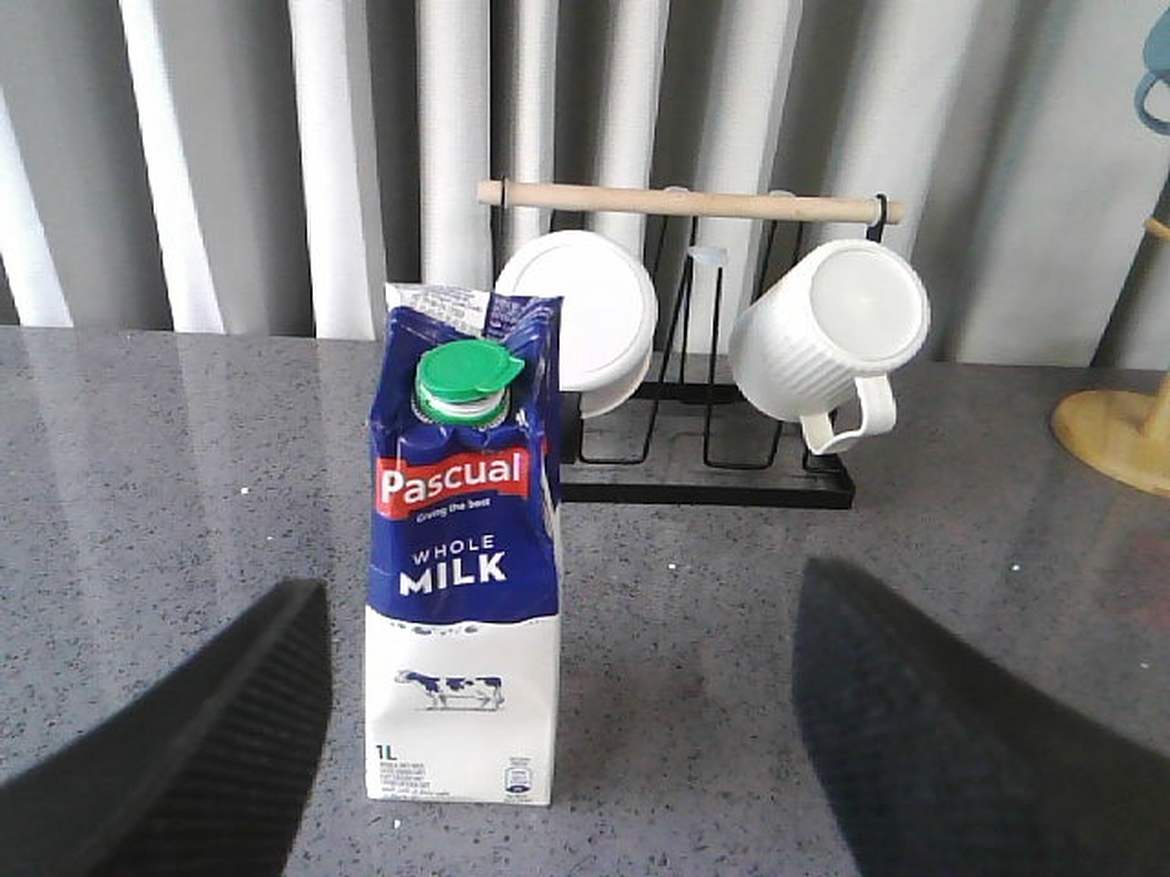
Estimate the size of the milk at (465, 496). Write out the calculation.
Physical size ≈ 20.5 cm
Opposite edges: (458, 801), (471, 291)
Apparent size = √((471 - 458)² + (801 - 291)²) = 510 px
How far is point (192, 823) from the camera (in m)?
0.073
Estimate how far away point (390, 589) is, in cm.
29.5
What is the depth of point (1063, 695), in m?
0.442
